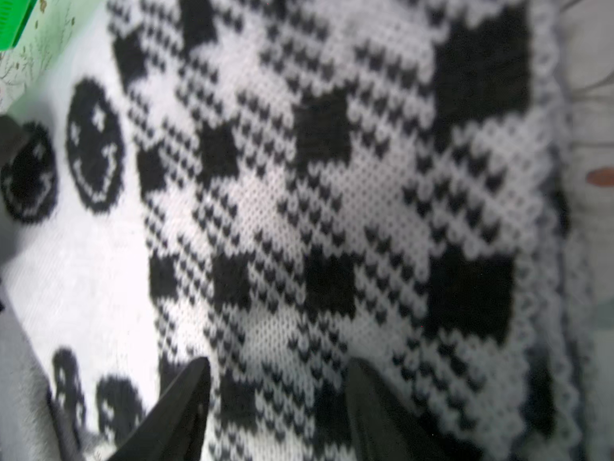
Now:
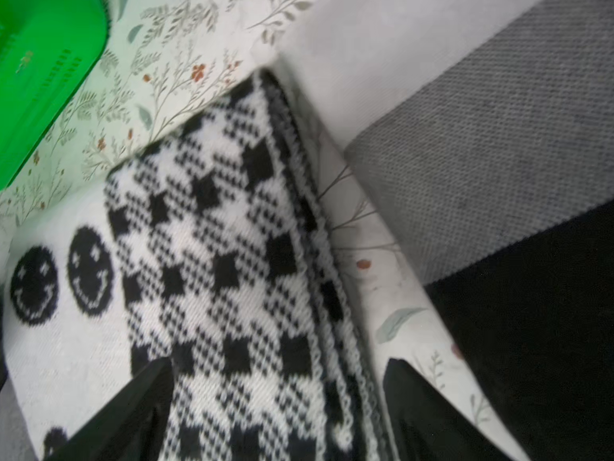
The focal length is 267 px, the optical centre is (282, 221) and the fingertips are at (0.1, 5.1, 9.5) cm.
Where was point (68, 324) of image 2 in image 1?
[71, 225]
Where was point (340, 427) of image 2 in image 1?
[545, 441]
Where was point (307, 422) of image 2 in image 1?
[469, 416]
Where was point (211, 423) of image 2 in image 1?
[279, 381]
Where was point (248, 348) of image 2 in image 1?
[354, 273]
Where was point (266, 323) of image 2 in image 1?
[403, 231]
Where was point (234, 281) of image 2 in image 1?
[339, 148]
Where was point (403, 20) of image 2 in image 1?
out of view
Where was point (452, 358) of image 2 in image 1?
out of view
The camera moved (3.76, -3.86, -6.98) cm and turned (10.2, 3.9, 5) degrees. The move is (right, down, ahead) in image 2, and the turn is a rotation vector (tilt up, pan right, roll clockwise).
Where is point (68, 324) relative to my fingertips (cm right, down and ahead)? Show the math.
Match in image 1: (71, 225)
Lens distortion: small
With the camera's turn undone = (71, 225) rotated by (-10.2, -3.9, -5) degrees = (37, 296)
Disparity in x = 37 - 68 = -31 px
Pixels from centre = 37 - 282 = -245 px
Depth = (focal length * move right - pixels from centre * move ahead) / disparity = (267 * 3.76 - (-245) * (-6.98)) / (-31) = (1003.92 - 1710.1) / (-31) = -706.18 / (-31) = 22.8 cm
Right of the camera ≈ -18.2 cm
Down from the camera ≈ 8.3 cm
Offset = (right, down, depth) - fingertips = (-18.2, 8.3, 22.8) - (0.1, 5.1, 9.5) = (-18.3, 3.2, 13.3) cm
Would the fingertips close on that exact spot? no
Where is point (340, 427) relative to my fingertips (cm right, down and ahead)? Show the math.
Match in image 1: (545, 441)
Lens distortion: small
With the camera's turn undone = (545, 441) rotated by (-10.2, -3.9, -5) degrees = (573, 487)
Disparity in x = 573 - 340 = 233 px
Pixels from centre = 573 - 282 = 291 px
Depth = (focal length * move right - pixels from centre * move ahead) / disparity = (267 * 3.76 - 291 * (-6.98)) / 233 = (1003.92 - (-2031.18)) / 233 = 3035.1 / 233 = 13.0 cm
Right of the camera ≈ 2.9 cm
Down from the camera ≈ 9.4 cm
Offset = (right, down, depth) - fingertips = (2.9, 9.4, 13.0) - (0.1, 5.1, 9.5) = (2.8, 4.3, 3.5) cm
Would the fingertips close on that exact spot? no
